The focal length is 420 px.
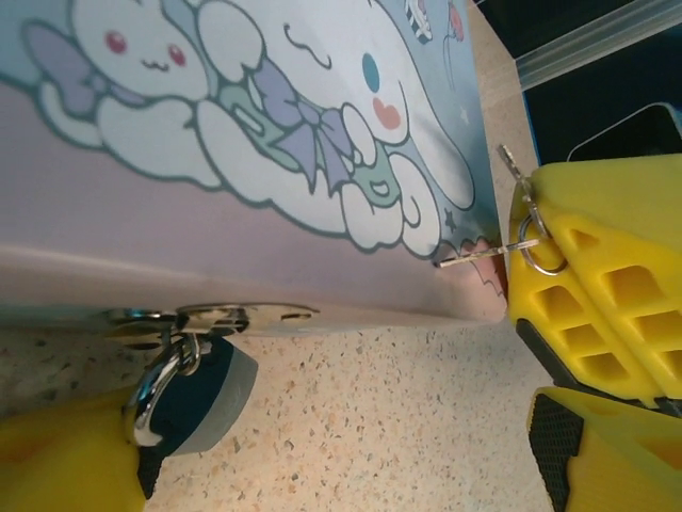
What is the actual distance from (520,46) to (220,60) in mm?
688

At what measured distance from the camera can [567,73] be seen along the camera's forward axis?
2.035 feet

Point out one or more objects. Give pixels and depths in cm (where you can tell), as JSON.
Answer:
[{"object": "pale blue cartoon tin", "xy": [245, 139], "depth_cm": 4.9}, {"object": "key", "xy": [476, 253], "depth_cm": 9.6}, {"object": "padlock", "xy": [203, 389], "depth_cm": 8.2}, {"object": "metal hasp", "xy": [218, 317]}]

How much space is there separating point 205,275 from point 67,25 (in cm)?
2.5

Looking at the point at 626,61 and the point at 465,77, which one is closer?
the point at 465,77

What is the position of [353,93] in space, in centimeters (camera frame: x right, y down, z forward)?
(0.2, -2.8, 7.2)

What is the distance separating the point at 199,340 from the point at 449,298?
4.9 cm

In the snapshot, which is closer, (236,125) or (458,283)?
(236,125)

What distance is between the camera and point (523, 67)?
0.634 meters

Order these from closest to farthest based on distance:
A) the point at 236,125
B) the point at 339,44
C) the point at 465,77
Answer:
the point at 236,125
the point at 339,44
the point at 465,77

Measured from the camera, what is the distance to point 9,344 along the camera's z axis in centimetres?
8.8

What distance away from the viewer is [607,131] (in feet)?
0.574

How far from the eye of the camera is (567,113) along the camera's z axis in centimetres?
62.0

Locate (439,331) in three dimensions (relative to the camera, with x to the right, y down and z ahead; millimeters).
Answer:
(57, 44, 241)

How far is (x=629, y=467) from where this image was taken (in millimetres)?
62

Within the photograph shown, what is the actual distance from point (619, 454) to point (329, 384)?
0.110m

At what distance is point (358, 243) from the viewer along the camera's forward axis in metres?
0.064

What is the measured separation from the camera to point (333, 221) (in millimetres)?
60
